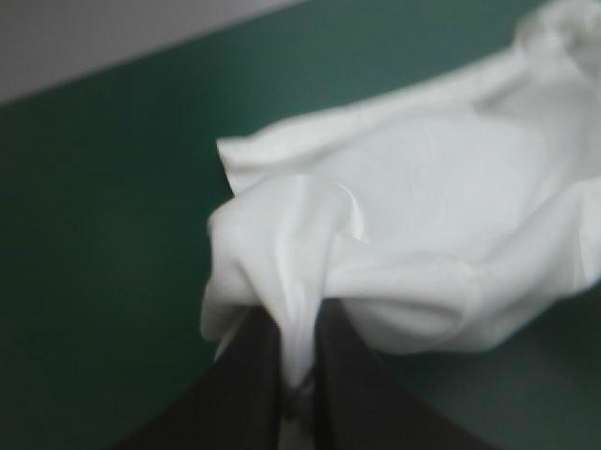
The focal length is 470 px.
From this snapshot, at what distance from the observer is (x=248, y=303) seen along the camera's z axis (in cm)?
11.3

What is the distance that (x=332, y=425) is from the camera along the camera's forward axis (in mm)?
68

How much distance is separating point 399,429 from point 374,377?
1.5 centimetres

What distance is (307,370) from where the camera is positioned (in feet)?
0.345

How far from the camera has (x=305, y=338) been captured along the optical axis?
0.102 m

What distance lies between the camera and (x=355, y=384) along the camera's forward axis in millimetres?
77

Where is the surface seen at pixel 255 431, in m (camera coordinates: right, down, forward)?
(-0.006, 0.027, 0.064)

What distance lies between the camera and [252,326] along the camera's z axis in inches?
3.82

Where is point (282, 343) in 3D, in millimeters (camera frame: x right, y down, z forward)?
(-4, 24, 98)

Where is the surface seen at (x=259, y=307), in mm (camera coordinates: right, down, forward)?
(-9, 18, 106)

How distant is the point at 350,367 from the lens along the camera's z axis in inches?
3.26

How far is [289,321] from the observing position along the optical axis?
0.102 m

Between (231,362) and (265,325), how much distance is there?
0.015 meters

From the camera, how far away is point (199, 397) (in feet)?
0.240
